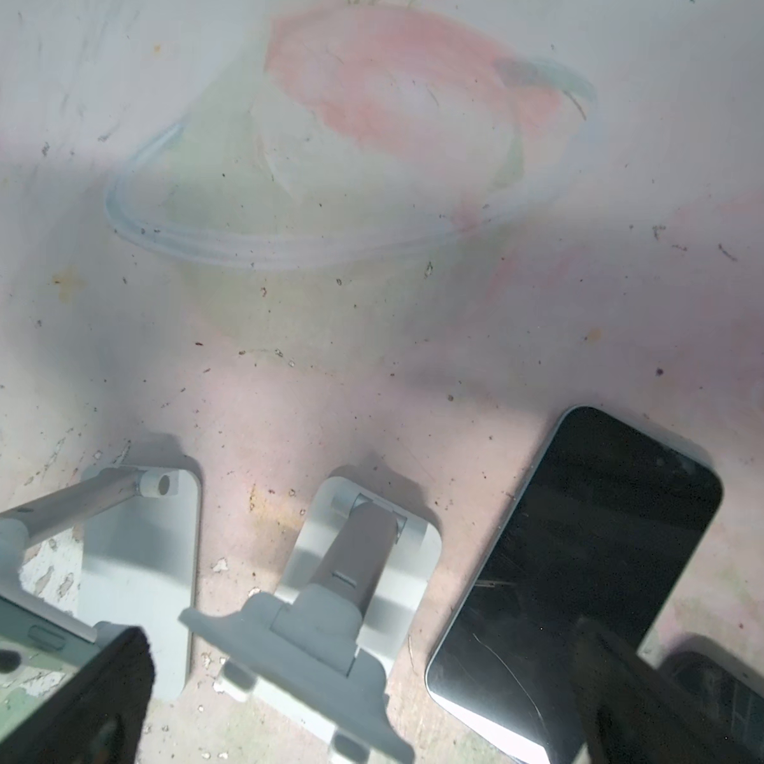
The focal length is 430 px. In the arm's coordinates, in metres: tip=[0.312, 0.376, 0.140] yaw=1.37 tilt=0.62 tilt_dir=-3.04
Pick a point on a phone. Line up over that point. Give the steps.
Phone: pixel (605, 526)
Spot straight below the gripper: (389, 565)
Offset right in the picture ≈ 0.090 m
Offset up in the picture ≈ 0.009 m
Picture right, in the arm's axes = (cos(yaw), sin(yaw)) = (cos(1.37), sin(1.37)) = (0.199, 0.980)
Picture up, in the arm's axes = (-sin(yaw), cos(yaw)) = (-0.980, 0.199)
Move = offset right · picture right + offset up · picture up = 0.090 · (0.199, 0.980) + 0.009 · (-0.980, 0.199) = (0.009, 0.090) m
Goal = tip + move = (0.312, 0.376) + (0.009, 0.090) = (0.321, 0.466) m
Length of the move = √(0.009² + 0.090²) = 0.090 m
Lined up to begin with (within 0.02 m)? 0.090 ≥ 0.02, so no
